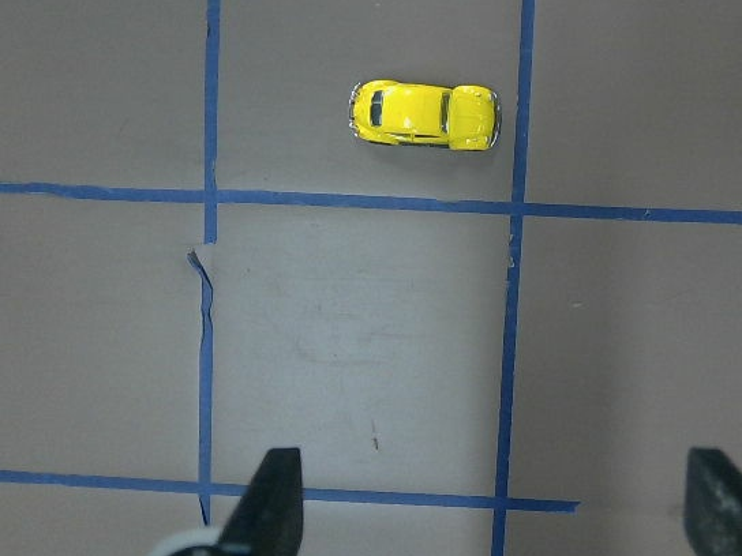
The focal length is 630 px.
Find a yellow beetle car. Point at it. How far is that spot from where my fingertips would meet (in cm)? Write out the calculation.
Where the fingertips would meet: pixel (489, 462), depth ~ 16.0 cm
Yellow beetle car: pixel (392, 112), depth ~ 45.1 cm
Forward = object depth - fingertip depth = 45.1 - 16.0 = 29.1 cm
Right of the fingertips ~ -4.8 cm
Down from the fingertips ~ -14.5 cm
Total distance = sqrt(forward**2 + right**2 + down**2) = sqrt(29.1**2 + (-4.8)**2 + (-14.5)**2) = 32.9 cm
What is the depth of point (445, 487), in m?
0.512
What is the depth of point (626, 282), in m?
0.497
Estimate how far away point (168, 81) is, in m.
0.488
